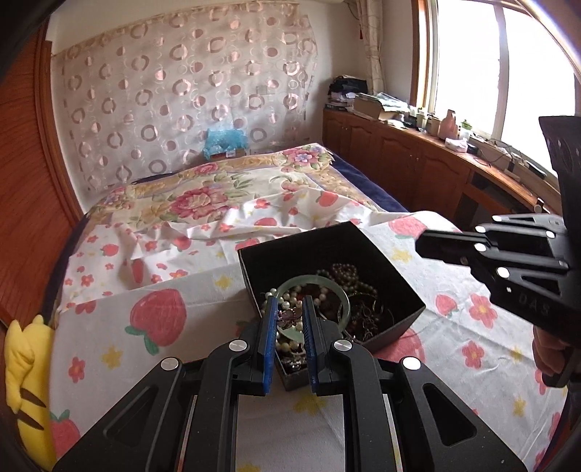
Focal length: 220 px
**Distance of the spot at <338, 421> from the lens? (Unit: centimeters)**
~14 cm

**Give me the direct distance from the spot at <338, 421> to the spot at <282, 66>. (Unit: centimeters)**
~215 cm

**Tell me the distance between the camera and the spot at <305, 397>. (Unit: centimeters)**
~16 cm

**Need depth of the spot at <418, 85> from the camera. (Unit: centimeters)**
~123 cm

